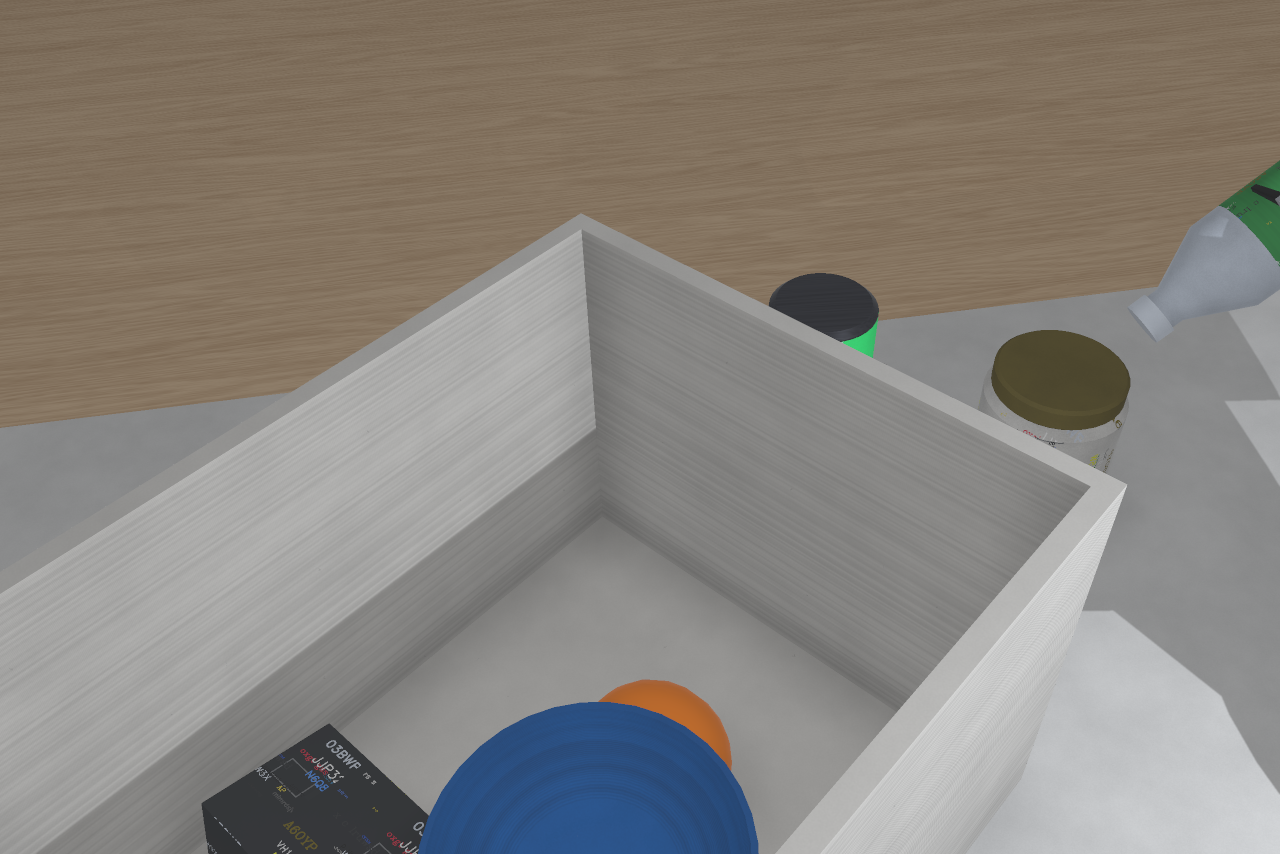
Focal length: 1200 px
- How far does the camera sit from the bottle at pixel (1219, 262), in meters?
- The camera sees the bottle at pixel (1219, 262) at a depth of 0.75m.
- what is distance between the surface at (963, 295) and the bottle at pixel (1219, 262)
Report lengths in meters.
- Between the surface at (963, 295) and the bottle at pixel (1219, 262), the distance is 1.60m.
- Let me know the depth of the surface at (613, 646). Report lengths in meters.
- The surface at (613, 646) is at a depth of 0.69m.
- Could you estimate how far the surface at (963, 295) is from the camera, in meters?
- The camera sees the surface at (963, 295) at a depth of 2.33m.
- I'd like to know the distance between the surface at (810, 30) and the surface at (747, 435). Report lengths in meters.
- The estimated distance from the surface at (747, 435) to the surface at (810, 30) is 2.80m.
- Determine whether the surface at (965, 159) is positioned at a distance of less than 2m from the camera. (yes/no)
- no
